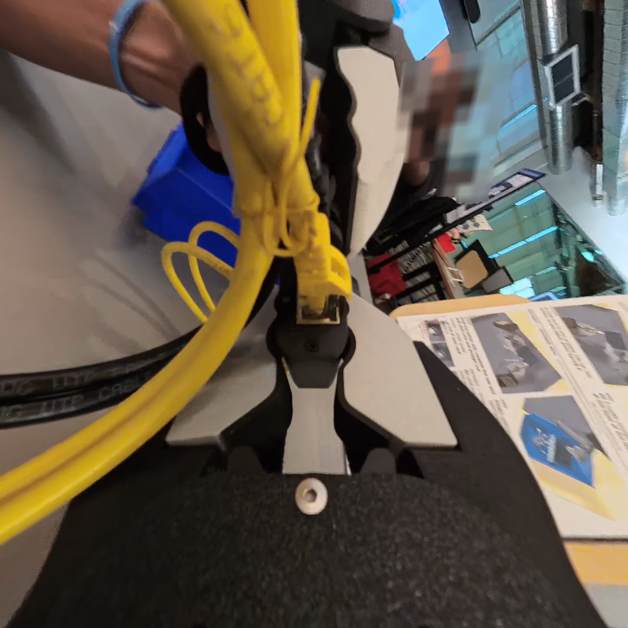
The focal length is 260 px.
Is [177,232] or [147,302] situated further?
[177,232]

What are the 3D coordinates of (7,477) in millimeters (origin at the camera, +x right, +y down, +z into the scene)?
(-57, 31, 49)

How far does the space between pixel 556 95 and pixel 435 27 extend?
244.5cm

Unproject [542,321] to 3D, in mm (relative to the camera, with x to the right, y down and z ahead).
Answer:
(340, 11, 392)

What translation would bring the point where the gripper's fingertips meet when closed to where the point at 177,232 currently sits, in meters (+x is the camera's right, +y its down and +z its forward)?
(-0.160, -0.084, 0.165)

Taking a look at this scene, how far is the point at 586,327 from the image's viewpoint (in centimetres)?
37.7

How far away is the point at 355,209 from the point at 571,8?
586.5cm

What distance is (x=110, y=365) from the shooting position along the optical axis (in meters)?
0.097

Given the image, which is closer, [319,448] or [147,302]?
[147,302]

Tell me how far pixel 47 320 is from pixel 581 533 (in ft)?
1.739

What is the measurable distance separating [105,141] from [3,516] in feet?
1.334

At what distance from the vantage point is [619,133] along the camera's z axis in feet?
10.058

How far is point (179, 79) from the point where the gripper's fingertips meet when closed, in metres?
0.189

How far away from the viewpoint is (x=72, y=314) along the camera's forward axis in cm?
22.2

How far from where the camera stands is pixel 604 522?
0.872 feet

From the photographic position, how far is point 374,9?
0.109 meters

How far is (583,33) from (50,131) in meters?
5.927

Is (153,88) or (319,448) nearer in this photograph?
(153,88)

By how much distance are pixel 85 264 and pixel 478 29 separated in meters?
6.008

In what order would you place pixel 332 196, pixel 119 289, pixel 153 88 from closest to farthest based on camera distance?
pixel 332 196, pixel 153 88, pixel 119 289

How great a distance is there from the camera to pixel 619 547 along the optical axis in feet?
0.836

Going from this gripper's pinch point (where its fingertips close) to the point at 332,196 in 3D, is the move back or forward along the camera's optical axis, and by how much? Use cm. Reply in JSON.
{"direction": "back", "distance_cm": 5.4}

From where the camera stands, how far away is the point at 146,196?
26.6cm

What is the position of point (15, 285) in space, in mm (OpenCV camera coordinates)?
(-230, -22, 203)

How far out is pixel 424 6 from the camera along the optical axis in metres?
2.637

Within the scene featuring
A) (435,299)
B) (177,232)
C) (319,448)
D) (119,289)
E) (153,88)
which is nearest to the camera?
(153,88)

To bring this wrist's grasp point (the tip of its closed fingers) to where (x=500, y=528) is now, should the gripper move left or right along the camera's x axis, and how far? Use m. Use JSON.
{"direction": "right", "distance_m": 0.035}
